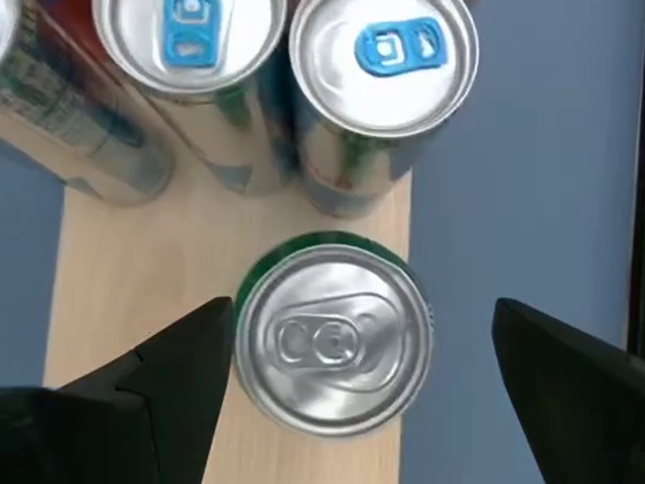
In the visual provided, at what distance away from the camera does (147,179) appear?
22.3cm

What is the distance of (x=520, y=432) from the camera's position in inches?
10.93

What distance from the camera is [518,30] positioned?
0.313 metres

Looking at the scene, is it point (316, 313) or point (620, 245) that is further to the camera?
point (620, 245)

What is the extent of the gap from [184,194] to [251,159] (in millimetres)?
85

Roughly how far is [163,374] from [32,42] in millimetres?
114

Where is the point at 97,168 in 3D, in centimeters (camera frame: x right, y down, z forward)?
(-9.6, -3.1, 18.5)

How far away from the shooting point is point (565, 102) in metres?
0.307

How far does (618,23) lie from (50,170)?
383mm

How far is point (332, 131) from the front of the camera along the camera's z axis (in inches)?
5.10

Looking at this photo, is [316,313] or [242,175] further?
[242,175]

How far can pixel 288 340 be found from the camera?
4.83 inches

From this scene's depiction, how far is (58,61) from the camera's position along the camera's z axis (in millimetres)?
136

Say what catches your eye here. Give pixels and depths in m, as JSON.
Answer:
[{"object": "green can", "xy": [332, 348], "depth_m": 0.123}]

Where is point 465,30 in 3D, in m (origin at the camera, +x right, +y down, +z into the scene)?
(0.042, -0.062, 0.126)

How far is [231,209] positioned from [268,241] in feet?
0.092

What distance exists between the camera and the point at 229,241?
248 millimetres
